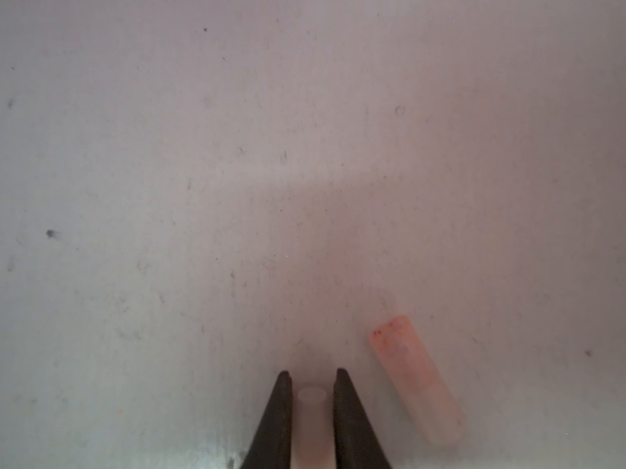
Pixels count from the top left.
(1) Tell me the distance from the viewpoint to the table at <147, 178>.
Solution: About 105 mm.
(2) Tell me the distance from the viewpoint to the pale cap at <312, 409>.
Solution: About 98 mm.
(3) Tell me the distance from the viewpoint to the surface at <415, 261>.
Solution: About 102 mm.
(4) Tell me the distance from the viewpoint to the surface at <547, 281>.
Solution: About 101 mm.
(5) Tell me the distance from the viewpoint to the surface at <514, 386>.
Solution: About 98 mm.
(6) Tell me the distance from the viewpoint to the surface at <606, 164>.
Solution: About 105 mm.
